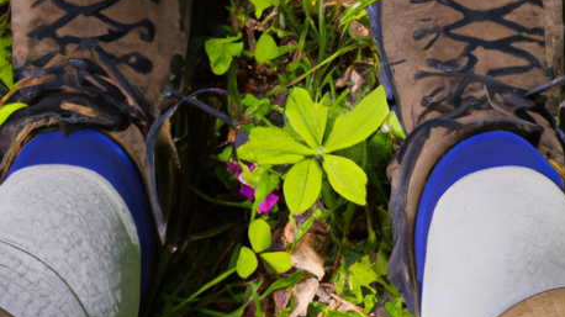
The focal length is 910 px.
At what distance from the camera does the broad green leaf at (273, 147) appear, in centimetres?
50.8 centimetres.

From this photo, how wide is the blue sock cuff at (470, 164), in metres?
0.078 metres.

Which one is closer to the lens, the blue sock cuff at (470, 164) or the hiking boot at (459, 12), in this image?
The blue sock cuff.

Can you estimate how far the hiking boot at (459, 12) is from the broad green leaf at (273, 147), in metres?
0.156 metres.

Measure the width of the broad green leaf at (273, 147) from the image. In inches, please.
0.8 inches.

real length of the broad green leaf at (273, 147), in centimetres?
4.1 centimetres.

